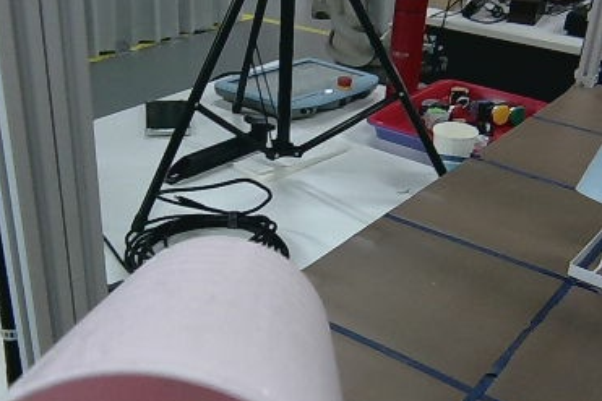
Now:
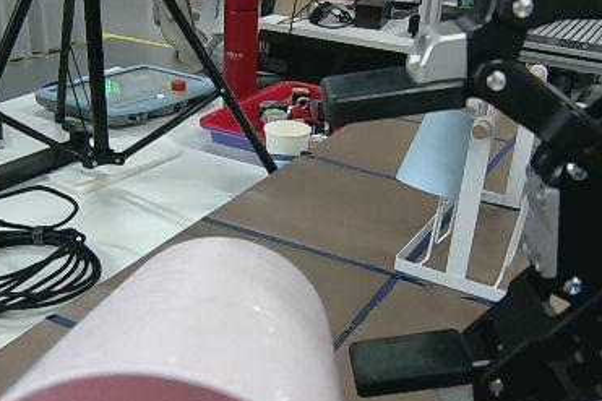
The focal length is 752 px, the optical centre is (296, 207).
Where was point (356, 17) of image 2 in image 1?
[510, 12]
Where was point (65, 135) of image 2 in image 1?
[247, 126]
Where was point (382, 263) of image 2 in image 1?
[555, 268]
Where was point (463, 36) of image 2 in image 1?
moved
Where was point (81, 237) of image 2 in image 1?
[273, 225]
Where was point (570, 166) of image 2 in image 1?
moved
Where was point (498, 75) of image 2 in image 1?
moved
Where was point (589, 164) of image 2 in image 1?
moved
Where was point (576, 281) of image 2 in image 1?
moved
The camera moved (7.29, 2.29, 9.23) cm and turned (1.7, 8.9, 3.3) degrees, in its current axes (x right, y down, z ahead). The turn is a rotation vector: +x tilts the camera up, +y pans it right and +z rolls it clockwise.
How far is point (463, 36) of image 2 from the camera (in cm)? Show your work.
Same point in image 1: it moved, so can't triangulate
Depth ≈ 19.1 cm
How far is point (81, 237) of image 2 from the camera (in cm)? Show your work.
Same point in image 1: (273, 225)
Lens distortion: small
Without the rotation = (273, 225) rotated by (-1.7, -8.9, -3.3) degrees = (156, 253)
Parallax in x = 156 − 81 = 75 px
Pixels from centre = 156 − 296 = -140 px
Depth = (focal length × move right − pixels from centre × move ahead) / parallax = (752 × 7.29 − (-140) × 9.23) / 75 = (5482.08 − (-1292.2)) / 75 = 6774.28 / 75 = 90.3 cm
